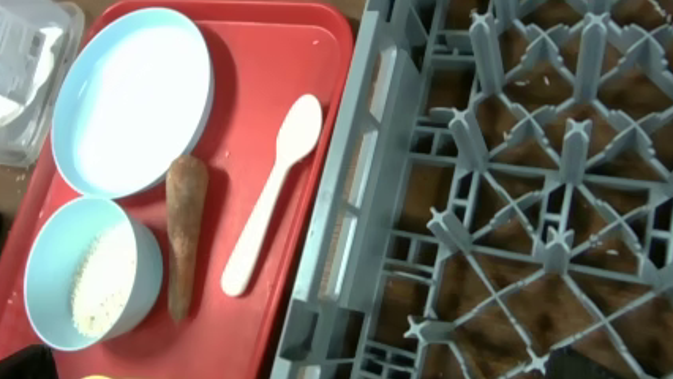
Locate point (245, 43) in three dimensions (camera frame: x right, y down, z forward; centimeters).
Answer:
(-7.9, -12.6, 43.5)

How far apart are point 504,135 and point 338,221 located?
0.125 metres

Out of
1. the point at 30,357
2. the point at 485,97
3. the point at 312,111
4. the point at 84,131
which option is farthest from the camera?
the point at 84,131

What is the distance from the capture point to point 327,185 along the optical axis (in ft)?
0.870

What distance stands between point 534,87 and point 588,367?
275mm

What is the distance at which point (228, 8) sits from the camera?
1.442 ft

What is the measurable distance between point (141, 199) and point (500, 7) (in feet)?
1.037

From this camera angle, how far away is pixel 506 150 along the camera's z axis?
322mm

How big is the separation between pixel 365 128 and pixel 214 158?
16.9 centimetres

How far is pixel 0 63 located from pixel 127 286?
0.254 meters

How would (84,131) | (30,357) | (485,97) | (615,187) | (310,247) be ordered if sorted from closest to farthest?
(30,357), (310,247), (615,187), (485,97), (84,131)

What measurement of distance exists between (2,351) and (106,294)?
14.6 cm

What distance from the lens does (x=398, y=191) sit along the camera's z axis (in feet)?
1.103

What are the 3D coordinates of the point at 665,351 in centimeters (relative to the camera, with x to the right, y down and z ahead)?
(16.7, 8.2, 27.2)

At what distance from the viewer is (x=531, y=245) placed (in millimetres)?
305

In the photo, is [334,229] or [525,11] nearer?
[334,229]

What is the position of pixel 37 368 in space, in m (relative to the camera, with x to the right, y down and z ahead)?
(-0.052, 0.031, 0.084)

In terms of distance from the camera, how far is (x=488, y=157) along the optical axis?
0.321 meters

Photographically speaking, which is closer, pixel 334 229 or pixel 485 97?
pixel 334 229

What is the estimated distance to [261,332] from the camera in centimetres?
35.0

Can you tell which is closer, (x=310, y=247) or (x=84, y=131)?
(x=310, y=247)

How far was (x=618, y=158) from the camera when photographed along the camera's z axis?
0.302m

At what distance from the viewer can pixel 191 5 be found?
453mm
